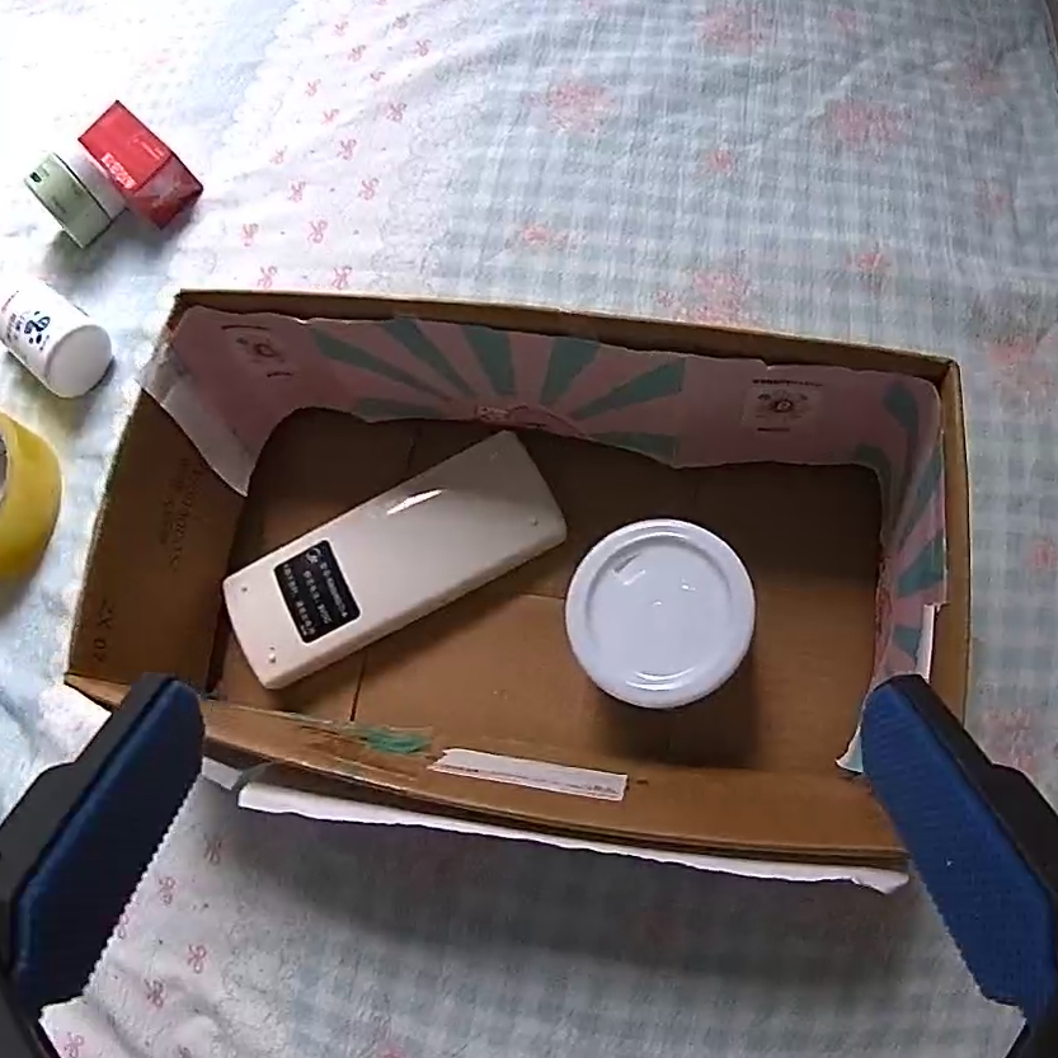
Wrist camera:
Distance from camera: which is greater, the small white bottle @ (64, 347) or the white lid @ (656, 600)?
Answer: small white bottle
